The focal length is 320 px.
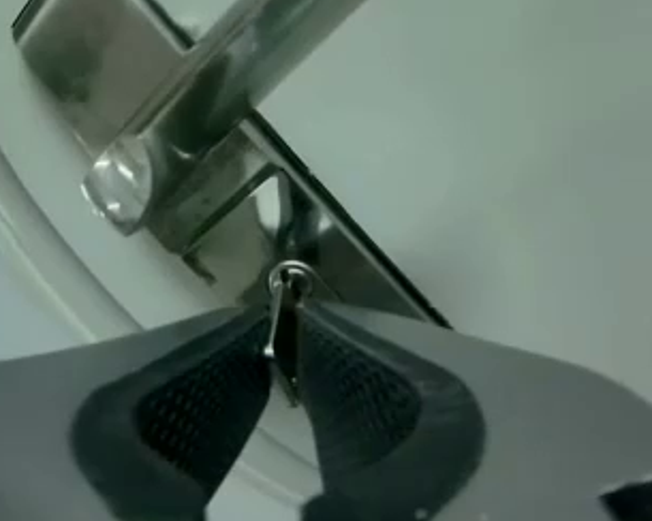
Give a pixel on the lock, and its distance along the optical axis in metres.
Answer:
(302,231), 0.143 metres

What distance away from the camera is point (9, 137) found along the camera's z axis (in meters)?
0.126

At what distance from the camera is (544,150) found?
12.6 centimetres

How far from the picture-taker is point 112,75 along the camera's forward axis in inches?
4.23

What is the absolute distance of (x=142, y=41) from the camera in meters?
0.101

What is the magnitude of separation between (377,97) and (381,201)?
0.044 meters

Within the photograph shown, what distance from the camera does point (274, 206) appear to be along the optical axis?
13.6 centimetres

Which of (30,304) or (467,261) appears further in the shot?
(30,304)

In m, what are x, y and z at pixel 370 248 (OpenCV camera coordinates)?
(0.020, -0.005, 0.145)

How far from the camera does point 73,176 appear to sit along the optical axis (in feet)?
0.442

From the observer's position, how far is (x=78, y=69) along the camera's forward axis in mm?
106

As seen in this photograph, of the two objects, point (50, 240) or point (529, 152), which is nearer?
point (529, 152)

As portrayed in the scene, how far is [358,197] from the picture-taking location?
0.446ft

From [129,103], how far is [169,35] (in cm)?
3.6

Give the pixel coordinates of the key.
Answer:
(285, 295)

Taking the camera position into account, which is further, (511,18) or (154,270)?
(154,270)

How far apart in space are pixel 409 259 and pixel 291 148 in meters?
0.072

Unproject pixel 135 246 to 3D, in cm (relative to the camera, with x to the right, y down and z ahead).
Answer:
(-9.6, -0.2, 15.1)

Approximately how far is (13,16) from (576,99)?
0.972ft
